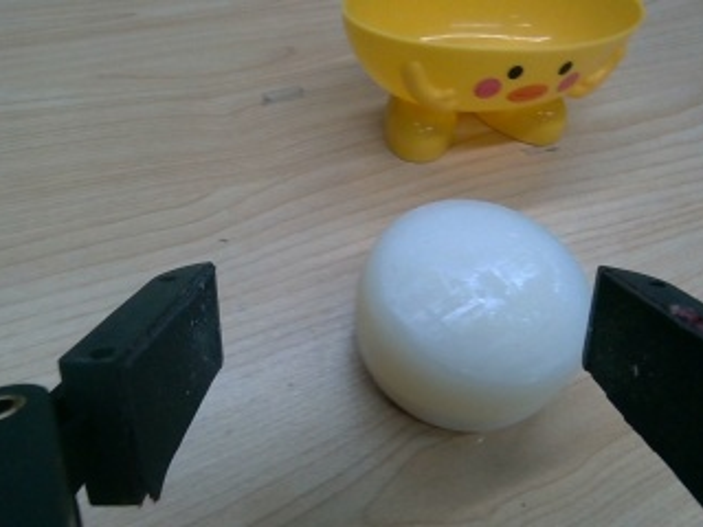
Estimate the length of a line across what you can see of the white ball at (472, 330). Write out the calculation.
Physical size ≈ 6.4 cm
Edges: (472, 200), (472, 429)
Size in pixels = 429 - 200 = 229 px
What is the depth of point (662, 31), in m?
0.306
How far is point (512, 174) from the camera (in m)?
0.210
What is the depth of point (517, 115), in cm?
21.6
